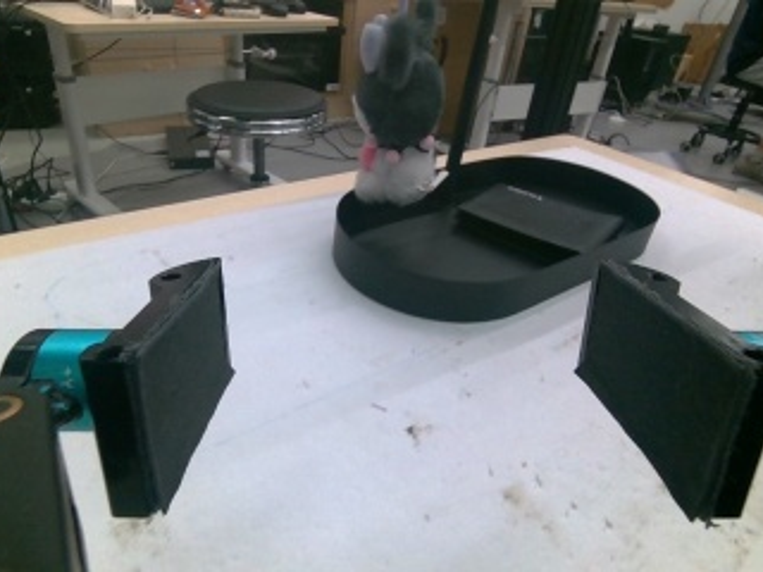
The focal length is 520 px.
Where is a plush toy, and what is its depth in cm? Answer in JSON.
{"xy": [399, 89], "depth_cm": 33.2}
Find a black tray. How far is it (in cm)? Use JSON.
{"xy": [454, 258], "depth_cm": 38.3}
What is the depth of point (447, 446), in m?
0.235
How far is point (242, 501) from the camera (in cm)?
20.3
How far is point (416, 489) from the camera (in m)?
0.215
